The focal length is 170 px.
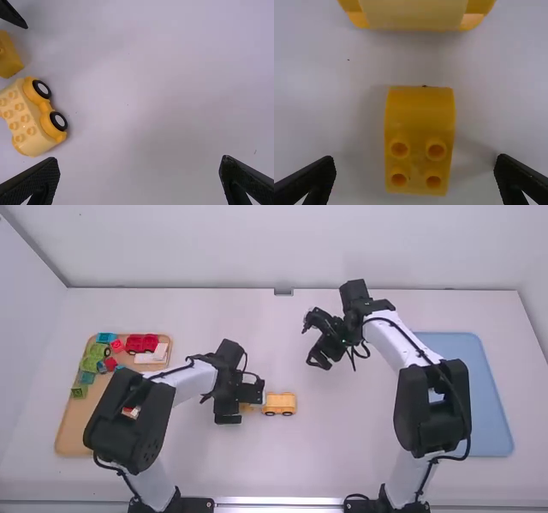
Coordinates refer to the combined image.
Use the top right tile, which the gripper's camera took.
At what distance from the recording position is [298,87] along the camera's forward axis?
0.308ft

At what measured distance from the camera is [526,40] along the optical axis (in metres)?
0.081

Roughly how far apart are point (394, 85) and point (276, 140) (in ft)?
0.279

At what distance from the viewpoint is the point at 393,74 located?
8.9 cm

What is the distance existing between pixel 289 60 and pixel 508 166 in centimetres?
12.7

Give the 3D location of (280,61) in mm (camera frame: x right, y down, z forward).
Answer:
(-73, -23, 90)

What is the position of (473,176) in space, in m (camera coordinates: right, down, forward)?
(0.037, 0.046, 0.106)

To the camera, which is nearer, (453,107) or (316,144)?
(453,107)

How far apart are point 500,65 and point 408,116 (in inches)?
2.13

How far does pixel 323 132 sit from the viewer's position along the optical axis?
0.102m

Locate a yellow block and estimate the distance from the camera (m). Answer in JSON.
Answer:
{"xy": [420, 141], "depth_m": 0.075}

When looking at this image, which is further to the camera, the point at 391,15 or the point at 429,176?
the point at 429,176

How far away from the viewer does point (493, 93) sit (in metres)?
0.090

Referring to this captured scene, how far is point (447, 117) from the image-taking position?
0.073 metres

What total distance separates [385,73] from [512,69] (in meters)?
0.066

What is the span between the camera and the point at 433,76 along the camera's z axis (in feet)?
0.290

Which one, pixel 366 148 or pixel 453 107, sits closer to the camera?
pixel 453 107

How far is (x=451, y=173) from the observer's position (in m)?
0.106
